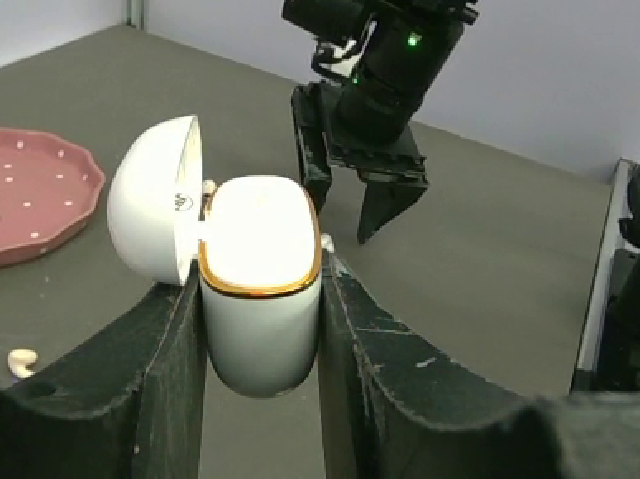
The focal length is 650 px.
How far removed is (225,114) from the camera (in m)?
0.747

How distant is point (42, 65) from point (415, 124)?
18.90 inches

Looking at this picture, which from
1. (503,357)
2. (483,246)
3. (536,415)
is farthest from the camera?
(483,246)

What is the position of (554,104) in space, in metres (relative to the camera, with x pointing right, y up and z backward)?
(0.282, 0.163, -0.795)

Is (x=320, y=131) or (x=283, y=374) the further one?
(x=320, y=131)

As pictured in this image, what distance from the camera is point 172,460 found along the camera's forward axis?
0.088 m

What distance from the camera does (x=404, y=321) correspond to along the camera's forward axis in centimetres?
51.9

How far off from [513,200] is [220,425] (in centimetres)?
41.6

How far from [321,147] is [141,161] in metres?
0.410

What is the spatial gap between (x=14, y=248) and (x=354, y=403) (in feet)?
1.512

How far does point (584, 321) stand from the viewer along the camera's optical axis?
55.9 centimetres

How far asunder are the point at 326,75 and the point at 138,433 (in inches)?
19.88

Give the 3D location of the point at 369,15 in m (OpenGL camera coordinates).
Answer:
(0.034, 0.156, -0.442)

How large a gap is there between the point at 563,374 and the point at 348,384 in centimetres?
46.0

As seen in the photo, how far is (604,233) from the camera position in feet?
2.219

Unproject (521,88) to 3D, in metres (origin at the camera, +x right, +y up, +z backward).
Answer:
(0.245, 0.185, -0.799)

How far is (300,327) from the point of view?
11.6cm

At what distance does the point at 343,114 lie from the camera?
0.501m

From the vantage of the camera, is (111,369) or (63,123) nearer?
(111,369)

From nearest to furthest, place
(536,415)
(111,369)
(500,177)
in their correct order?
(536,415), (111,369), (500,177)

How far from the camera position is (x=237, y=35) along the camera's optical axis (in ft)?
3.042

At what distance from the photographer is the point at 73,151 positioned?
593 millimetres

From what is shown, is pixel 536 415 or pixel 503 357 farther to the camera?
pixel 503 357
